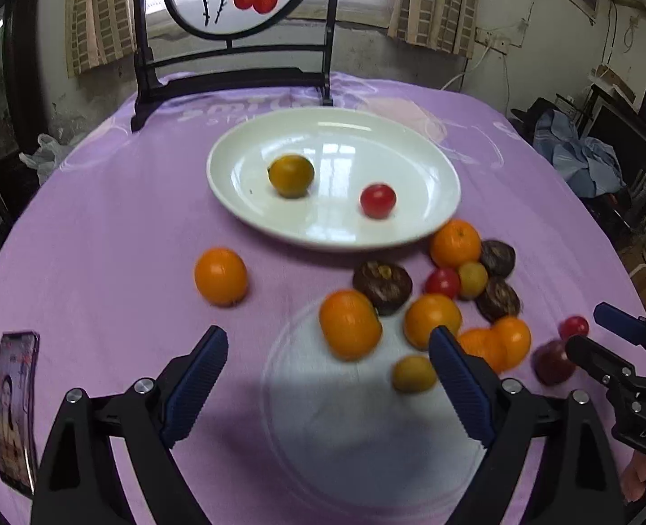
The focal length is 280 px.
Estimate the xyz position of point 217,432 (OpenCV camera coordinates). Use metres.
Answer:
(-0.063, 0.101, 0.133)

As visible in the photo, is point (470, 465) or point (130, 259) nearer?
point (470, 465)

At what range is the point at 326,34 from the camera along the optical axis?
1.104ft

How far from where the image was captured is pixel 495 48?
750mm

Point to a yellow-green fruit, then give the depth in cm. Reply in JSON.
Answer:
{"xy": [291, 175], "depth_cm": 22.9}

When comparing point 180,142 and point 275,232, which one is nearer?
point 275,232

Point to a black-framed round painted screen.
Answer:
[237, 1]

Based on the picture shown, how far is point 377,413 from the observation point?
0.148 metres

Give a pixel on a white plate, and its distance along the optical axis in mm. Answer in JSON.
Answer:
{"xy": [251, 194], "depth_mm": 248}

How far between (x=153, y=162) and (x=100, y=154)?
135 millimetres

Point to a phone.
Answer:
(15,414)

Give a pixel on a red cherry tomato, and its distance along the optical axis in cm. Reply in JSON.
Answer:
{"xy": [378, 200], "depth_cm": 22.1}

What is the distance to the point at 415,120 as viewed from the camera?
0.391 m

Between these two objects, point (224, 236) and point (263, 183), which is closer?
point (224, 236)

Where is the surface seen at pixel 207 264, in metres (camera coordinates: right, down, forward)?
(-0.075, 0.002, 0.169)

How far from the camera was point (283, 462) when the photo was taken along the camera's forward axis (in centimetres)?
12.6

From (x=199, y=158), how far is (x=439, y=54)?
3.592ft

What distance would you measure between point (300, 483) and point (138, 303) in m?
0.170

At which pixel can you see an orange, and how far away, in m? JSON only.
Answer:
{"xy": [350, 324], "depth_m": 0.147}

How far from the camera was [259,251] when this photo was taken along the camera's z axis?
0.217 metres

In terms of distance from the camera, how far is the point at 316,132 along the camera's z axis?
0.329 metres

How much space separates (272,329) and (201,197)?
15.9 cm

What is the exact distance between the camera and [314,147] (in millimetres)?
312
